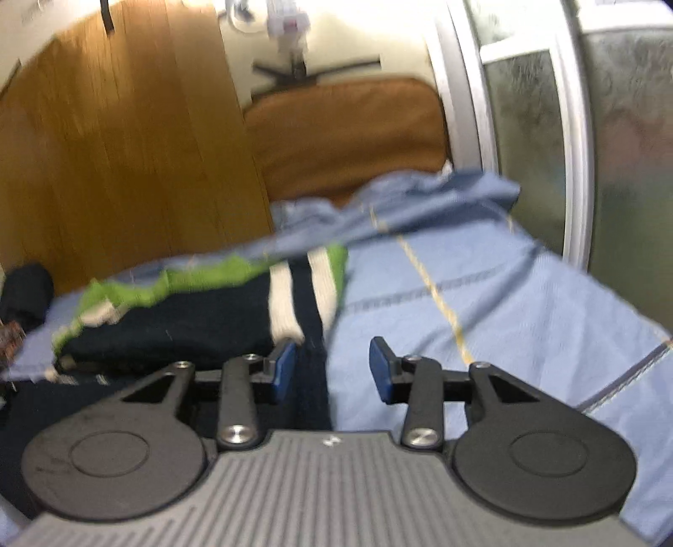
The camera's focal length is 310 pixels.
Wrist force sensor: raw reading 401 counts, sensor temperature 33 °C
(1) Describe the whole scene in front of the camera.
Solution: A bed or similar flat surface is covered with a blue cloth that has yellow and dark stripes, and a folded dark navy, white and green fabric item lies on it to the left. Behind it are a slanted wooden panel, a brown padded-looking object and a pale wall, with framed frosted glass panes on the right. The robot's black and grey gripper fills the bottom of the view.
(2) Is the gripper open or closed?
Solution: It is open.
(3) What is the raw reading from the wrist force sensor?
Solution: 401 counts
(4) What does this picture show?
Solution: It shows a robot gripper facing a blue-covered surface with a folded dark, white and green piece of fabric on it.
(5) Say the depth of the brown cushion at [349, 135]. Answer in metres.
Solution: About 0.442 meters
(6) Along the viewing direction, how far away is pixel [176, 42]? Answer in metres.
Solution: About 0.278 meters
